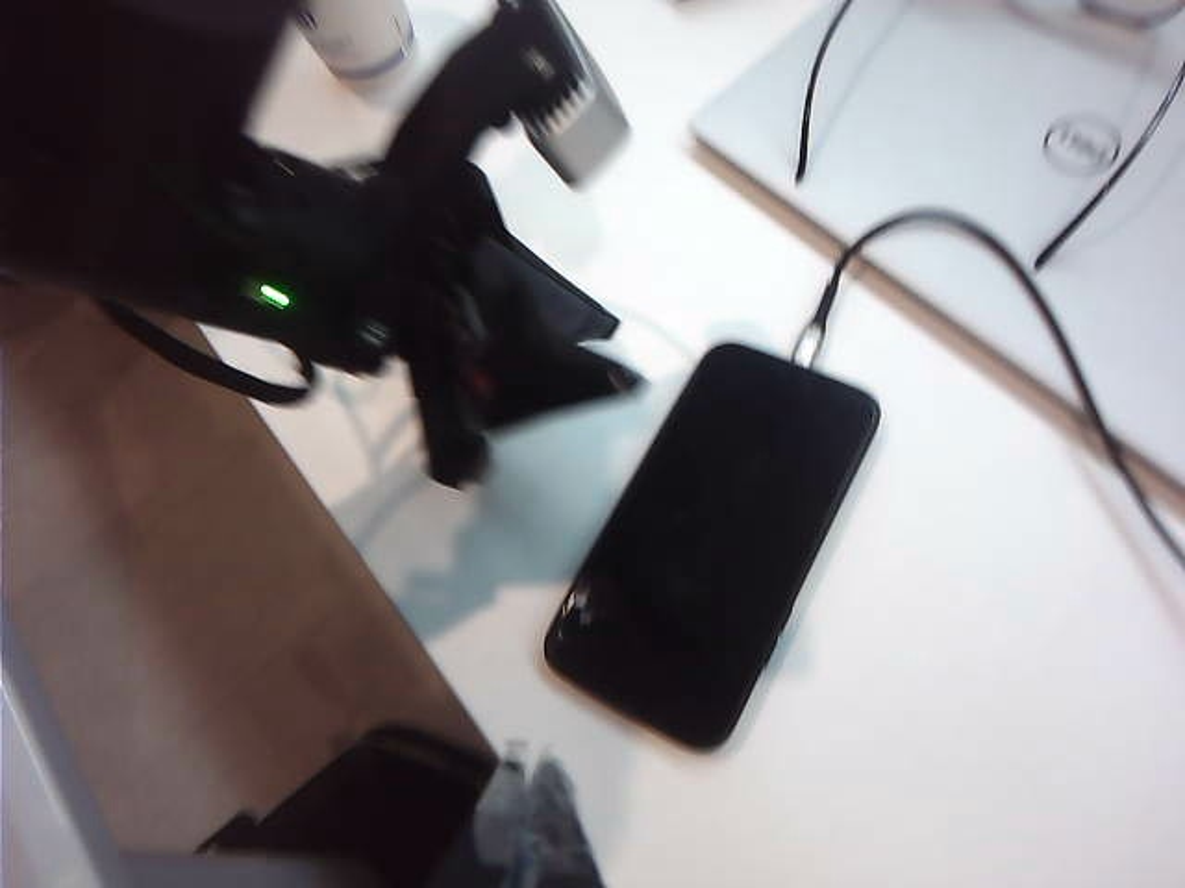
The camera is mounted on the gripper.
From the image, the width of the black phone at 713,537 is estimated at 82 millimetres.
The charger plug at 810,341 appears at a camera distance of 374 millimetres.
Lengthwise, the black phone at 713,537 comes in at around 161 millimetres.
